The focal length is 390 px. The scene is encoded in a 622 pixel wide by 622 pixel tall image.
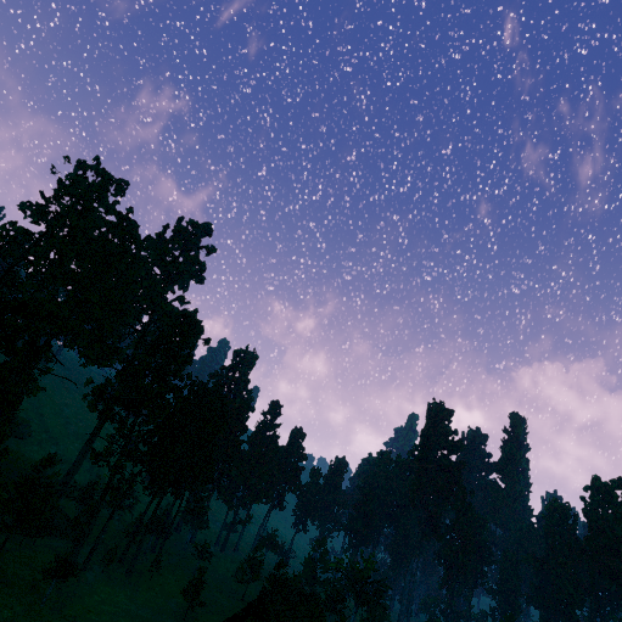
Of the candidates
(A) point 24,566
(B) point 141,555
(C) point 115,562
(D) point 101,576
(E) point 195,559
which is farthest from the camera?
(E) point 195,559

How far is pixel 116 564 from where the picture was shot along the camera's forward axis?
190ft

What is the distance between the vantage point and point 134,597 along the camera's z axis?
50099mm

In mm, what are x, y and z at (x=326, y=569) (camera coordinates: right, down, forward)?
(3196, 50161, 72744)

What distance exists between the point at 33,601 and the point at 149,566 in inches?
1026

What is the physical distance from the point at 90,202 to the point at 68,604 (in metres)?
55.8

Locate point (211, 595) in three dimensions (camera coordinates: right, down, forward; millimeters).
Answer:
(-15818, 45606, 60057)

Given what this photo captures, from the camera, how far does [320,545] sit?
7471 cm

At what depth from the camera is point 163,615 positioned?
47537mm

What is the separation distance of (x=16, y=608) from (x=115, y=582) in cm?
1791

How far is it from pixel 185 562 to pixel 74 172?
6998 cm

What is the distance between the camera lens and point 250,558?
2570 inches

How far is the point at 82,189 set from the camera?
64372 millimetres

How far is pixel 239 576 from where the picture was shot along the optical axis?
65.5 m

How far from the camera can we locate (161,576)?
59167 mm

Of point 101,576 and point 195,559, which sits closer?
point 101,576

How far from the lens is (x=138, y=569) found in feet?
192

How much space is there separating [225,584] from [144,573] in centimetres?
1592

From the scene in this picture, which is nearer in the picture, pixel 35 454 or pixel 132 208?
pixel 132 208

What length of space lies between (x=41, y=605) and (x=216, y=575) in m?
36.7

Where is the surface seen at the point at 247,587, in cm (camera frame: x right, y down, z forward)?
(-1071, 4743, 6434)

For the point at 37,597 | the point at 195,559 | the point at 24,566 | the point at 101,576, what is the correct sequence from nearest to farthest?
the point at 37,597, the point at 24,566, the point at 101,576, the point at 195,559

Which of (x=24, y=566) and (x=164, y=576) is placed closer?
(x=24, y=566)
